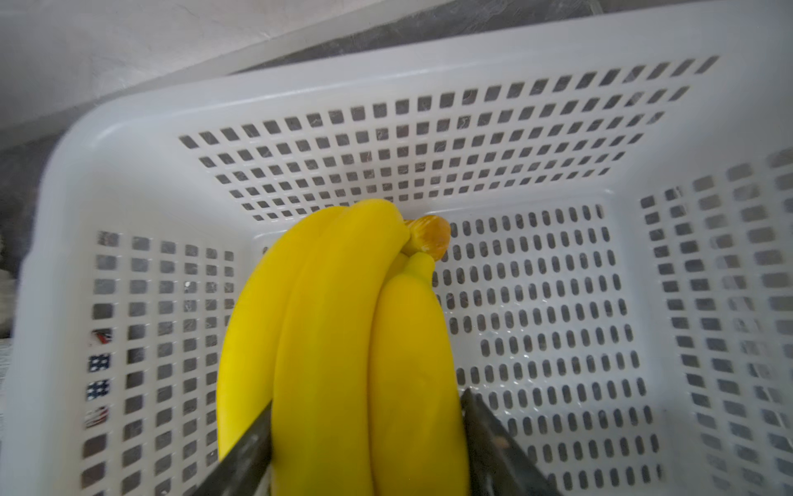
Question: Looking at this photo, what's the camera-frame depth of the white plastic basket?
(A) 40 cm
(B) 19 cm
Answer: (B)

